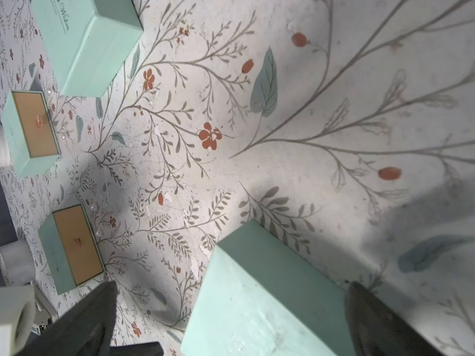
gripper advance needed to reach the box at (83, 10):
12.8 cm
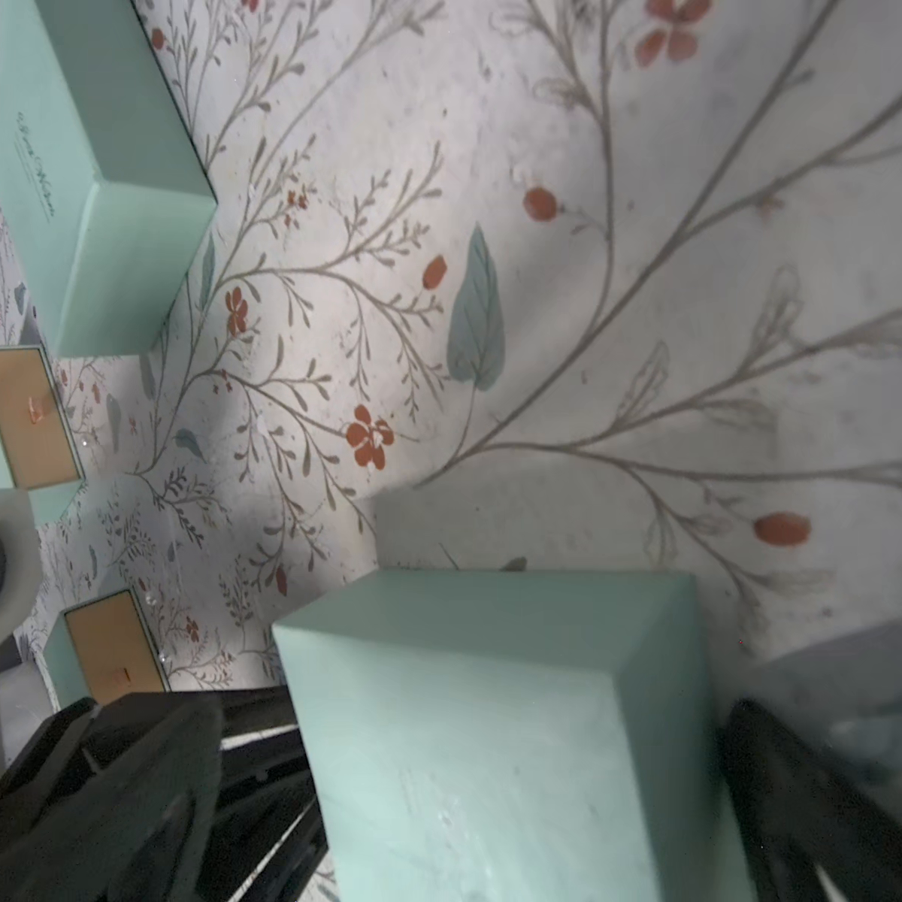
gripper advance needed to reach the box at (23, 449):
21.2 cm
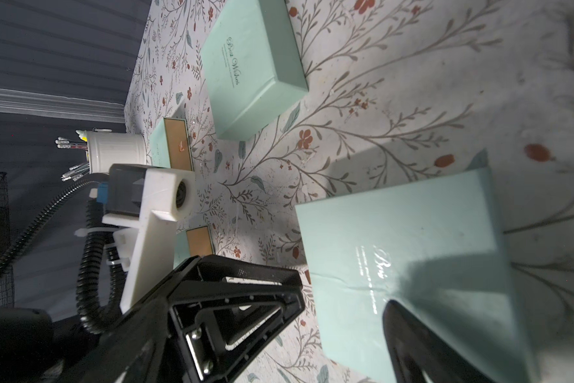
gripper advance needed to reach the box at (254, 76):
12.1 cm
